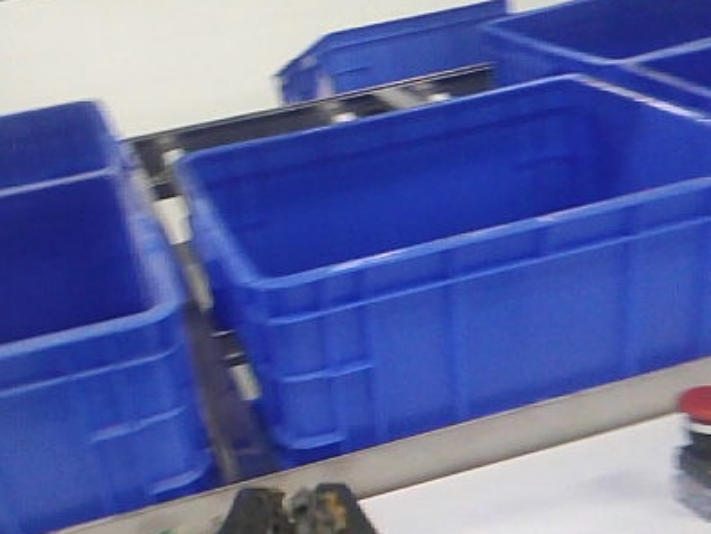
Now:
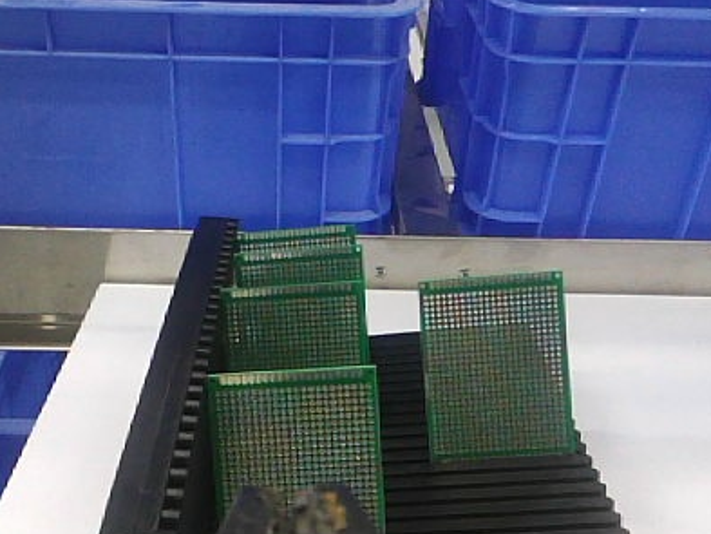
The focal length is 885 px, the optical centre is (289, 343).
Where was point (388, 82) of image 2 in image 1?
[173, 364]
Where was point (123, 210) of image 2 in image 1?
out of view
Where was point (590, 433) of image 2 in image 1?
out of view
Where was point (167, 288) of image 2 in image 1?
out of view
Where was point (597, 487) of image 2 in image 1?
out of view
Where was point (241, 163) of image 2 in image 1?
[59, 467]
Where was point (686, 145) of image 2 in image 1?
[440, 347]
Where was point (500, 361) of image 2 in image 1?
out of view
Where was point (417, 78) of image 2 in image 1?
[211, 305]
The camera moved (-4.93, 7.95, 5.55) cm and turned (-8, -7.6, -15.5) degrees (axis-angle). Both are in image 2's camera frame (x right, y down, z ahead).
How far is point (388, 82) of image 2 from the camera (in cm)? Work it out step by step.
Same point in image 1: (173, 364)
Lens distortion: small
With the camera's turn undone = (173, 364) rotated by (8, 7.6, 15.5) degrees = (305, 226)
Disparity in y = 226 - 82 = 144 px
Pixels from centre = 226 - 343 = -117 px
Depth = (focal length · move down - pixels from centre · move ahead) / disparity = (885 · 7.95 - (-117) · 5.55) / 144 = (7035.75 - (-649.35)) / 144 = 7685.1 / 144 = 53.4 cm
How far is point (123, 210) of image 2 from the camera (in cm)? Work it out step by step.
Same point in image 1: out of view, so can't triangulate
Depth by eye ≈ 58.1 cm
